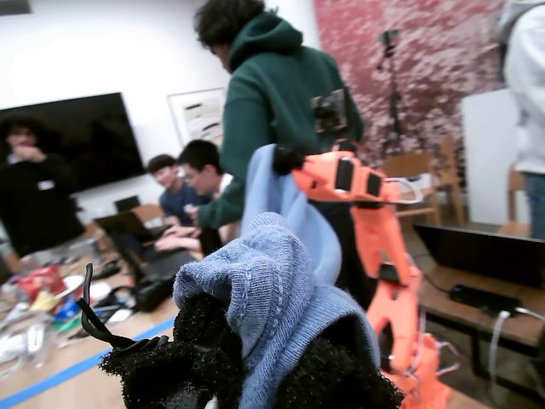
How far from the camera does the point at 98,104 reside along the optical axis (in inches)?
93.36

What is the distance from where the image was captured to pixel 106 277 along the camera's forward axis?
1084 millimetres

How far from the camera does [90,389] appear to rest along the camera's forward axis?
0.53 m

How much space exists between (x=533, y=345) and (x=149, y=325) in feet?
2.62

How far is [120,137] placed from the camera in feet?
8.15

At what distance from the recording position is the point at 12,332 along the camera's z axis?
0.76 metres

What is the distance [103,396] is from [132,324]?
21.9 centimetres

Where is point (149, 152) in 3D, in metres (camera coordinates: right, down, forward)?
(-1.100, -0.421, 2.620)

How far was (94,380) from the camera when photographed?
1.808 feet

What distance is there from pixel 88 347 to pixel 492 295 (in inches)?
36.67

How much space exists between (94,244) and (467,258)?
4.636ft

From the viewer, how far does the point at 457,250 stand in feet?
2.58

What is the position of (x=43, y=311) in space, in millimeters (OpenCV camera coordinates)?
(-598, 288, 763)

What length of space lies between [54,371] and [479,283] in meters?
1.00

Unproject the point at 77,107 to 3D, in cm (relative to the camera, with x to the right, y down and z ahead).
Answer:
(-153.5, -72.2, 231.2)

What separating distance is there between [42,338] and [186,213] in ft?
2.92

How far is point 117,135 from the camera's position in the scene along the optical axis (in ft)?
8.12

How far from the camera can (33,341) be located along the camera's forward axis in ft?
2.10
